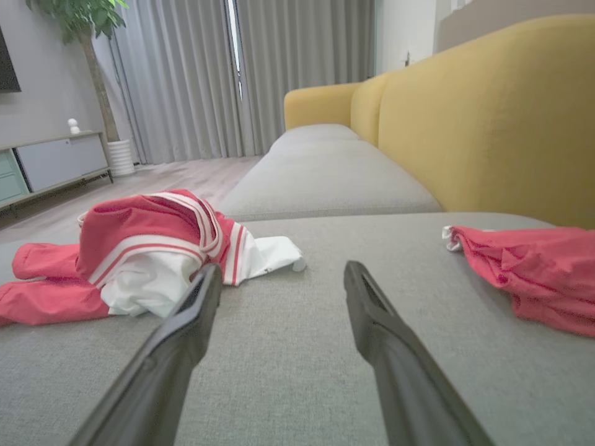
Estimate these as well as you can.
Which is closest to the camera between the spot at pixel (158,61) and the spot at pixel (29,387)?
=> the spot at pixel (29,387)
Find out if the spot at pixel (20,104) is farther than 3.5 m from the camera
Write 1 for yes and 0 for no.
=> 0
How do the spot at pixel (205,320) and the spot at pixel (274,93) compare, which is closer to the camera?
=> the spot at pixel (205,320)
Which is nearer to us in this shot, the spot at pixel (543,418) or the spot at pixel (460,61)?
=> the spot at pixel (543,418)
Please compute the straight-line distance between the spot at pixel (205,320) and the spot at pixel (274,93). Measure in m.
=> 3.909 m
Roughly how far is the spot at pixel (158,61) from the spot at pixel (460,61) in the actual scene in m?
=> 3.819 m
